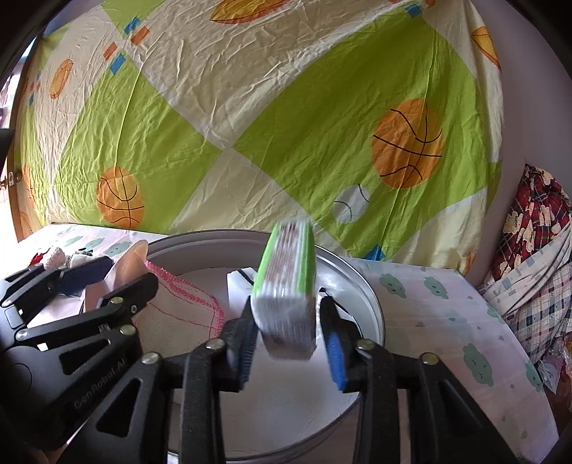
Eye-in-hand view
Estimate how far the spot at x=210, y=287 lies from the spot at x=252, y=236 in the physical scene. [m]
About 0.088 metres, straight-line.
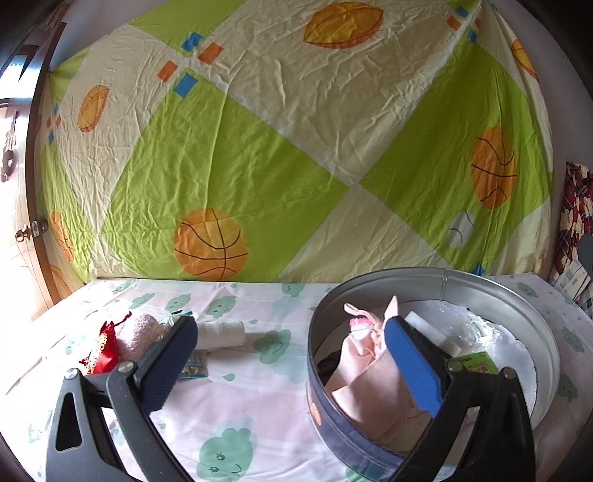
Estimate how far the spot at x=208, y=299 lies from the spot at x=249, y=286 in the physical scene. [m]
About 0.079 metres, straight-line.
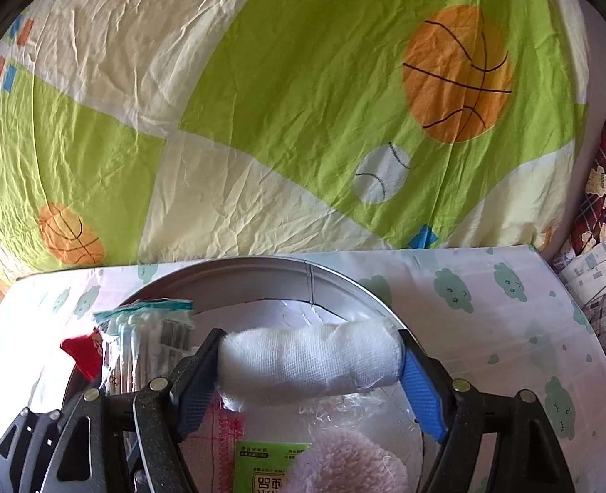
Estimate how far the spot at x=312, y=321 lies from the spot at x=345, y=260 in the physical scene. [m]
About 0.100 metres, straight-line.
